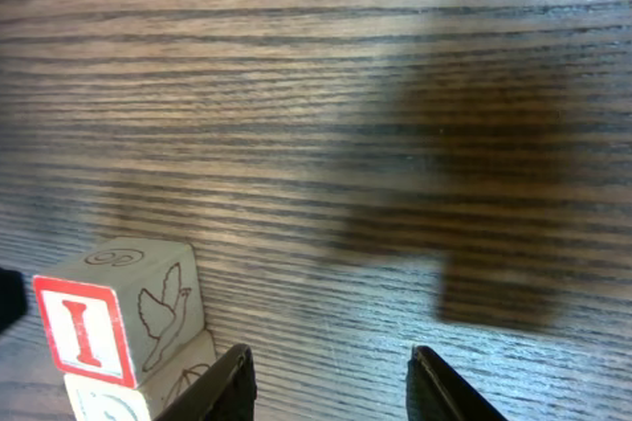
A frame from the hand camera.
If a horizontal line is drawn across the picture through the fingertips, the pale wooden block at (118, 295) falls above it.
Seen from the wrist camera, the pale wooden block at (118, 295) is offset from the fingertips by 51 millimetres to the left.
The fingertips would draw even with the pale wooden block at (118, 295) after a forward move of 14 millimetres.
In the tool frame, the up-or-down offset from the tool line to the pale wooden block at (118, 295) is 9 millimetres up.
